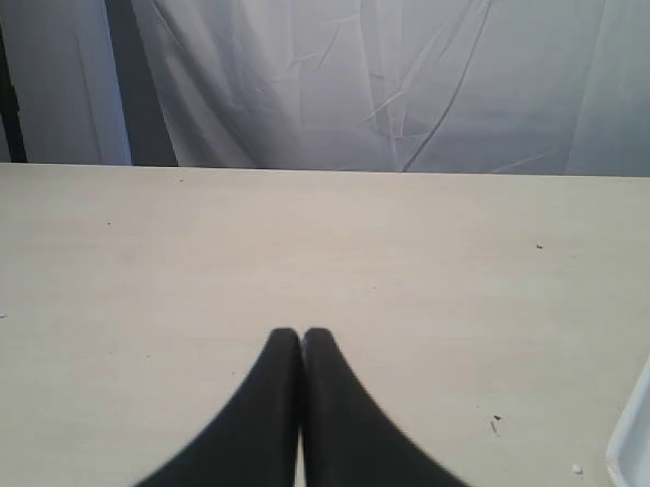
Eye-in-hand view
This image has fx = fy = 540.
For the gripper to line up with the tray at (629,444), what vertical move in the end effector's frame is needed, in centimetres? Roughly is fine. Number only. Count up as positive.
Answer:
-16
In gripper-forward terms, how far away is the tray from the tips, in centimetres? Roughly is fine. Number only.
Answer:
15
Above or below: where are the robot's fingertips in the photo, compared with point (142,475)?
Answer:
above
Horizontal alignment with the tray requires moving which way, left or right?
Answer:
right
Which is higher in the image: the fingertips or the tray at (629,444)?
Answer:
the fingertips
